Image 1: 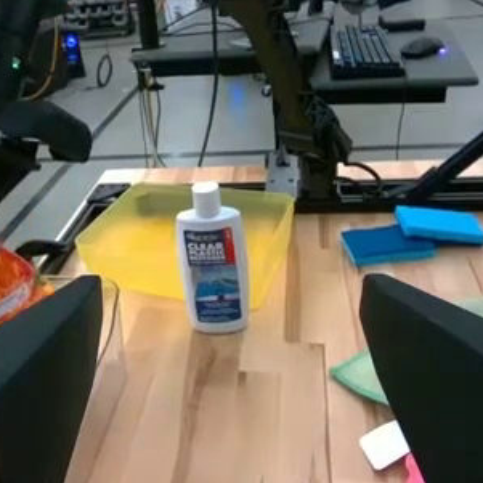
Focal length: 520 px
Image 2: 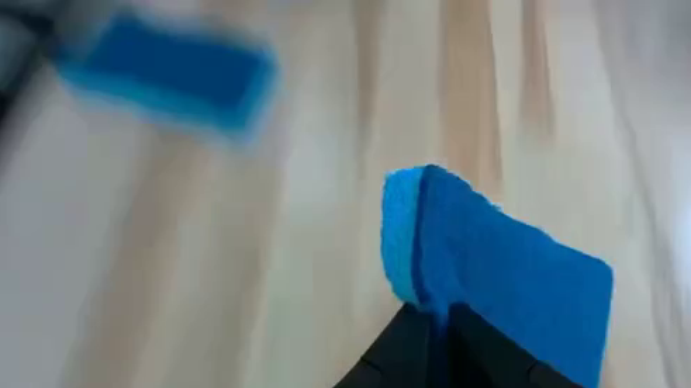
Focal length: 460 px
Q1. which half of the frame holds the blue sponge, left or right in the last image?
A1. Left

